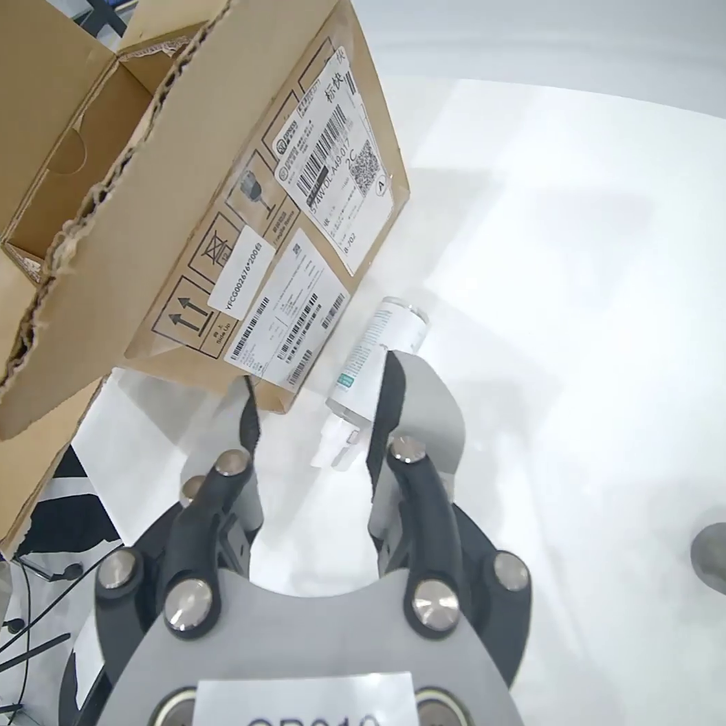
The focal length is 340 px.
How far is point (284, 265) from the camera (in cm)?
22.3
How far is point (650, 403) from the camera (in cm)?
19.5
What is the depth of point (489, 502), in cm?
21.9
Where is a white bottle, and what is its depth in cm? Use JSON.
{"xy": [397, 326], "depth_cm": 24.5}
